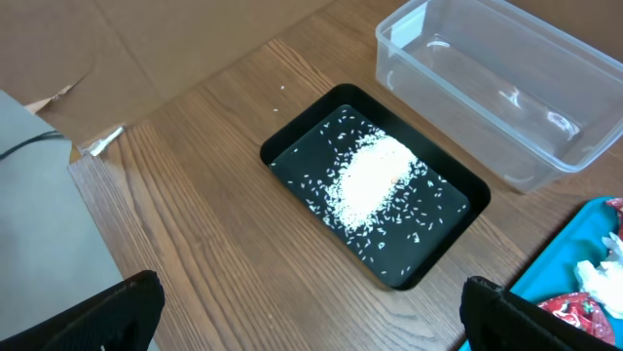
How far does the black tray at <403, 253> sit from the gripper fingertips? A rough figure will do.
About 34 centimeters from the black tray at <403, 253>.
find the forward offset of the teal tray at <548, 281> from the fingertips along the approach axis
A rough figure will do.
About 21 centimeters along the axis.
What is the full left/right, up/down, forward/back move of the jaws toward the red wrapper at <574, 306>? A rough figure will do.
29 centimeters right, 21 centimeters down and 18 centimeters forward to reach the red wrapper at <574, 306>.
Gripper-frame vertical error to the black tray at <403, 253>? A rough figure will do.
The TCP, moving up or down in gripper coordinates to center on the black tray at <403, 253>, needs to go 20 centimeters down.
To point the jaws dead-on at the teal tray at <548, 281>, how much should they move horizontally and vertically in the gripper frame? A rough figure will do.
The in-plane displacement from the gripper axis to the teal tray at <548, 281> amounts to 29 centimeters right and 21 centimeters down.
